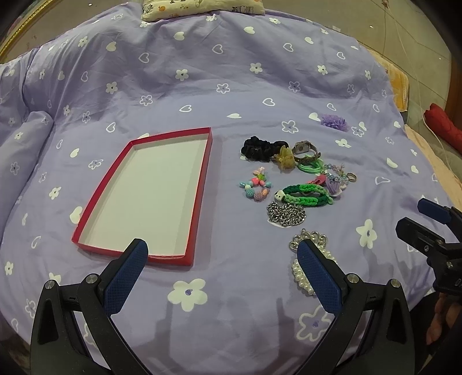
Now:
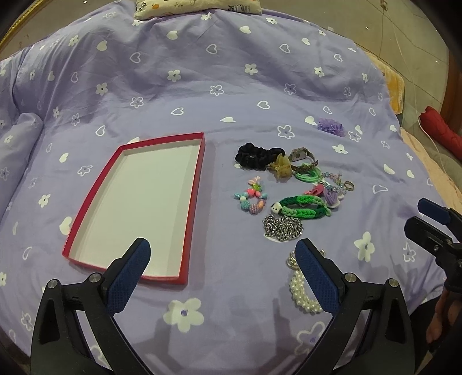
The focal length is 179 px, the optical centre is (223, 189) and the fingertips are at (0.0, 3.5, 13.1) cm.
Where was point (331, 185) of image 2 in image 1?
[333, 175]
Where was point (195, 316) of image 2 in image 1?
[199, 295]
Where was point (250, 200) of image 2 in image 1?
[254, 188]
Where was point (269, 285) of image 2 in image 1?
[272, 266]
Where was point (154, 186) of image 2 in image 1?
[163, 178]
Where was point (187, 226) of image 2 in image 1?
[194, 212]
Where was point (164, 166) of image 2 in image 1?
[173, 159]
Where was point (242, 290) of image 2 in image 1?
[245, 270]
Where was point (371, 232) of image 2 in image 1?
[373, 220]
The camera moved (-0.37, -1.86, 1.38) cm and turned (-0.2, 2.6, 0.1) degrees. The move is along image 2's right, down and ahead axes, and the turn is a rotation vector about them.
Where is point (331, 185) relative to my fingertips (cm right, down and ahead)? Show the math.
Match in image 1: (333, 175)
Lens distortion: too large to triangulate
Depth by eye ~ 26.0 cm
Right of the camera ~ 18.1 cm
Down from the camera ~ -0.8 cm
From the fingertips = (right, down, depth) - fingertips = (18.1, -0.8, 26.0) - (0.0, 3.5, 13.1) = (18.1, -4.3, 12.9) cm
Between the fingers? no
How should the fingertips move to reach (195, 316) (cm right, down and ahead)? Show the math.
Match in image 1: (199, 295)
Lens distortion: too large to triangulate
Depth by eye ~ 14.6 cm
Right of the camera ~ -2.8 cm
Down from the camera ~ 12.9 cm
From the fingertips = (right, down, depth) - fingertips = (-2.8, 12.9, 14.6) - (0.0, 3.5, 13.1) = (-2.8, 9.4, 1.5) cm
Between the fingers? no
